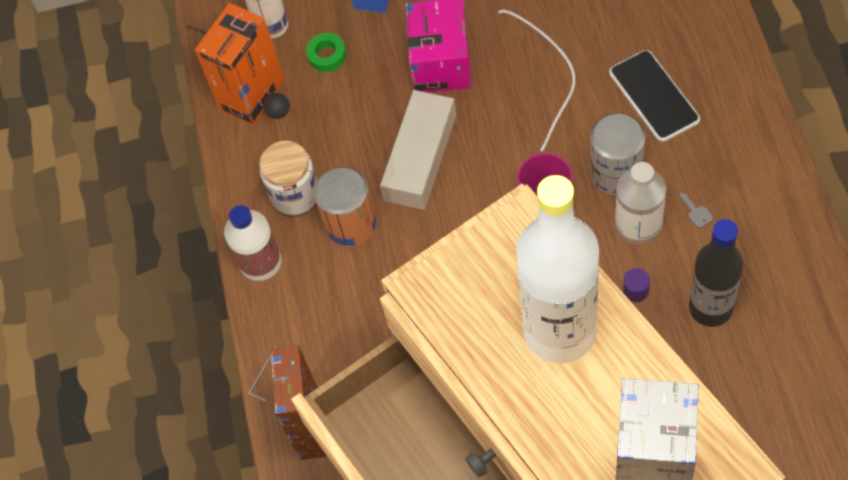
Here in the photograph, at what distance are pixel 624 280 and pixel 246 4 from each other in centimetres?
70.9

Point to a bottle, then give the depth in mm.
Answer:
(252,243), 2011 mm

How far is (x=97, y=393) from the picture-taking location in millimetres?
3028

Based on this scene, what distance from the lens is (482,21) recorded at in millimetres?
2265

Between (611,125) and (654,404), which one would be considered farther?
(611,125)

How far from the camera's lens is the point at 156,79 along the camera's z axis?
11.027 feet

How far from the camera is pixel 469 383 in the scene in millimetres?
1522

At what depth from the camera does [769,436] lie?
1931 millimetres

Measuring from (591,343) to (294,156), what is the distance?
689mm

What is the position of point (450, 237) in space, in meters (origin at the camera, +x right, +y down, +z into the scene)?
(0.029, -0.003, 1.599)

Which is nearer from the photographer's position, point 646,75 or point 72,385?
point 646,75

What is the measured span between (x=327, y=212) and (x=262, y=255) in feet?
0.361

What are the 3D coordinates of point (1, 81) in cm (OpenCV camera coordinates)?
(-96.7, -36.3, 340.0)

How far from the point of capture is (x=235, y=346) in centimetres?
206.1

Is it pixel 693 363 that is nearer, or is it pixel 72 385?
pixel 693 363

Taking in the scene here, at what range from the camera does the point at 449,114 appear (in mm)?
2147

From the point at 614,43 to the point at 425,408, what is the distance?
30.31 inches

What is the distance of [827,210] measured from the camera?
2068mm
